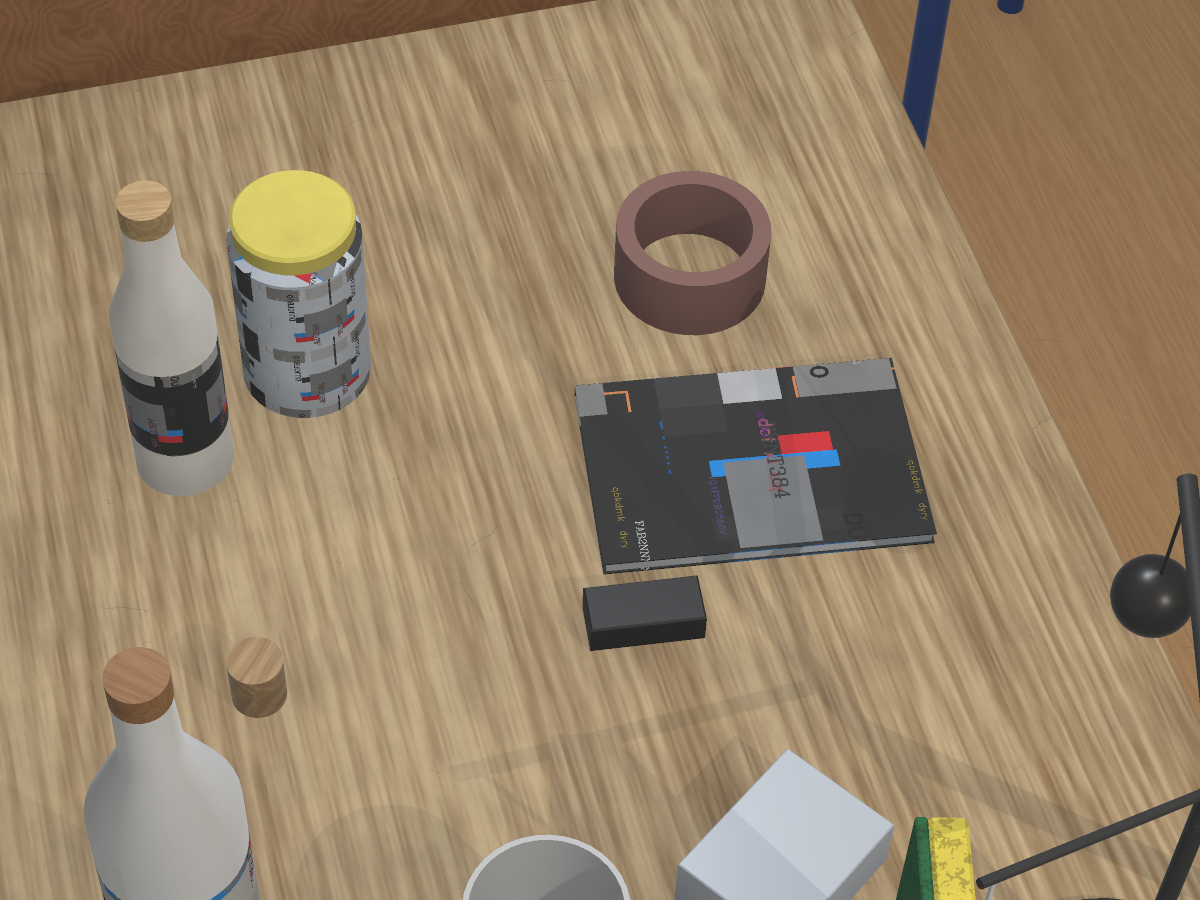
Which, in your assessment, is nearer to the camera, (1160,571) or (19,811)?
(1160,571)

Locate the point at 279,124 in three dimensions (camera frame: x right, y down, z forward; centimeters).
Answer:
(-21.8, -22.2, 181.1)

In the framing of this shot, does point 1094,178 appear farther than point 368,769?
Yes

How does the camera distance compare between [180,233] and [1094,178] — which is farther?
[1094,178]

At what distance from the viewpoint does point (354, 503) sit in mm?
1617

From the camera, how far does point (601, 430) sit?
5.391ft

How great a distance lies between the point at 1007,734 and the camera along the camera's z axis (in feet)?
5.015

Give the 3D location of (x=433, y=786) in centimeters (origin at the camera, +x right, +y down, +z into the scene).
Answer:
(-9.4, 19.0, 149.8)

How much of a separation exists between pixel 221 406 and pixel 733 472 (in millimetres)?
313

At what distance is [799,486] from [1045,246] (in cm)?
104.9

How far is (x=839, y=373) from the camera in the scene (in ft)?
5.498

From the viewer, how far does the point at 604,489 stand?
161.5 cm

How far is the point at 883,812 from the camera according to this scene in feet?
4.905

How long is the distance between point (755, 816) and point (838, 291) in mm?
422

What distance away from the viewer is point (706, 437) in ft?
5.387

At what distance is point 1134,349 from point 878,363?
35.51 inches

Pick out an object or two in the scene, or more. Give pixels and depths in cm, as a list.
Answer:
- jar (299, 293): 155.6 cm
- cylinder (256, 677): 149.7 cm

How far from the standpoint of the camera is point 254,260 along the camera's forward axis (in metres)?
1.546
